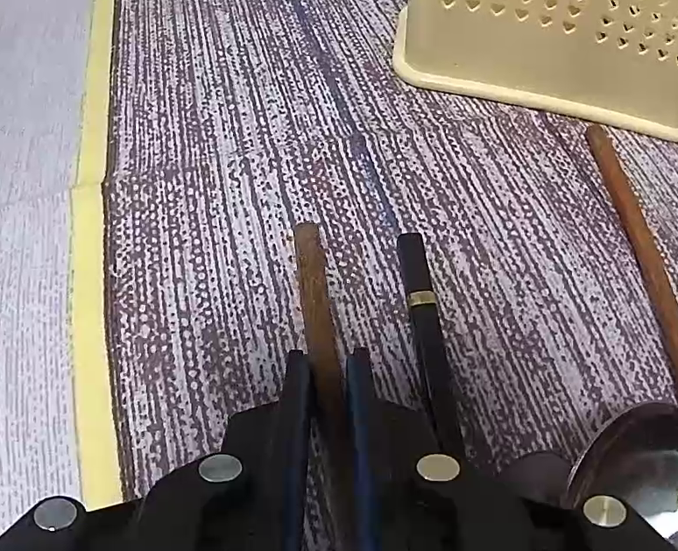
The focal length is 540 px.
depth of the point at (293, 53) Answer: I'd say 20.2 centimeters.
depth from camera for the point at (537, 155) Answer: The point at (537, 155) sits about 17.7 centimeters away.
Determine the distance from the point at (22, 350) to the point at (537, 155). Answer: I get 17.6 centimeters.
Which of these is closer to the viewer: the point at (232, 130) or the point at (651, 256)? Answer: Closer: the point at (651, 256)
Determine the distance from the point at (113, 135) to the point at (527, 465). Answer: About 16.7 centimeters, straight-line.
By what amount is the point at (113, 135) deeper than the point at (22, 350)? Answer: 4.5 centimeters farther.
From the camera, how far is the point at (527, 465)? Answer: Somewhere near 11.7 centimeters.
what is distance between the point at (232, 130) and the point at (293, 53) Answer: It comes to 5.0 centimeters.
